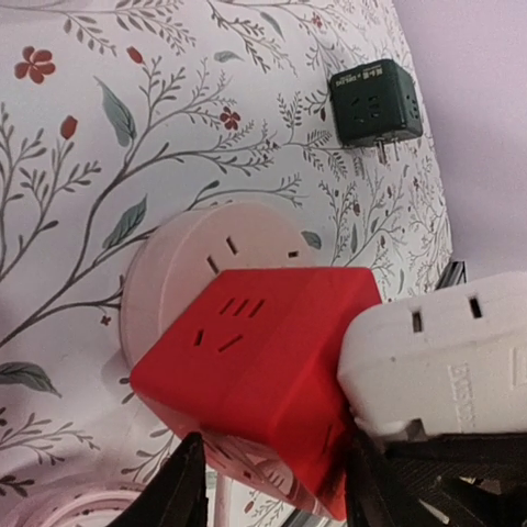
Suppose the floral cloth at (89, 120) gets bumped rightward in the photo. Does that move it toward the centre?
yes
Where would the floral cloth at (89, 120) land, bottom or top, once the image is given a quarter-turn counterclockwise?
bottom
